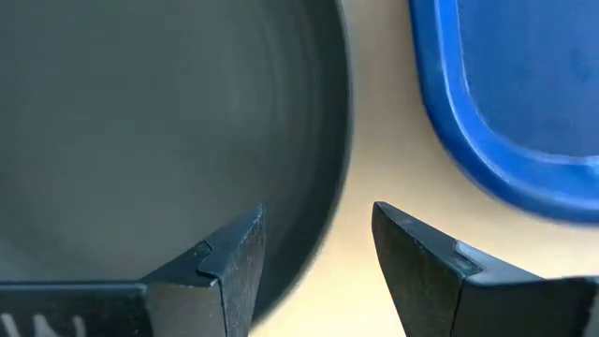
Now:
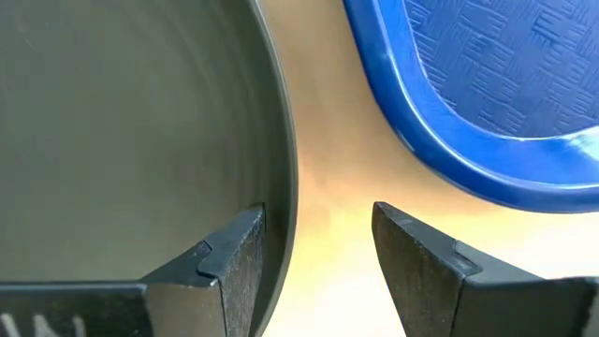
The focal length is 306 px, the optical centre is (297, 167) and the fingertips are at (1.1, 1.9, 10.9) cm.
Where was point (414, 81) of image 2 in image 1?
[458, 94]
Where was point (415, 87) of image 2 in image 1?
[458, 99]
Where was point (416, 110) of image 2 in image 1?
[458, 118]
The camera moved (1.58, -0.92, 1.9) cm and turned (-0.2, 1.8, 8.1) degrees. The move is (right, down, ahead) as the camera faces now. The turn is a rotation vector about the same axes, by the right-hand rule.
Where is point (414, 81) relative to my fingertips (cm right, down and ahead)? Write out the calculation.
In image 1: (458, 94)
Lens distortion: small
Corrected for the turn = (458, 94) rotated by (0.2, -1.8, -8.1) degrees = (434, 73)
Shift in x = 434 - 414 = 20 px
Pixels from centre = 434 - 297 = 137 px
Depth = (focal length · move right - pixels from centre · move ahead) / shift = (306 · 1.58 - 137 · 1.9) / 20 = (483.48 - 260.3) / 20 = 223.18 / 20 = 11.2 cm
Right of the camera = (x - centre x) · depth / focal length = (414 - 297) · 11.2 / 306 = 4.3 cm
Down from the camera = (y - centre y) · depth / focal length = (81 - 167) · 11.2 / 306 = -3.1 cm
Offset = (right, down, depth) - fingertips = (4.3, -3.1, 11.2) - (1.1, 1.9, 10.9) = (3.2, -5.0, 0.3) cm
Between the fingers? no
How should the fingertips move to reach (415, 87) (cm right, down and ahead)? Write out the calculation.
In image 1: (458, 99)
Lens distortion: small, but there's too little parallax to triangulate reliably
Depth by eye ≈ 10.3 cm
Right of the camera = (x - centre x) · depth / focal length = (415 - 297) · 10.3 / 306 = 4.0 cm
Down from the camera = (y - centre y) · depth / focal length = (87 - 167) · 10.3 / 306 = -2.7 cm
Offset = (right, down, depth) - fingertips = (4.0, -2.7, 10.3) - (1.1, 1.9, 10.9) = (2.9, -4.6, -0.6) cm
Between the fingers? no
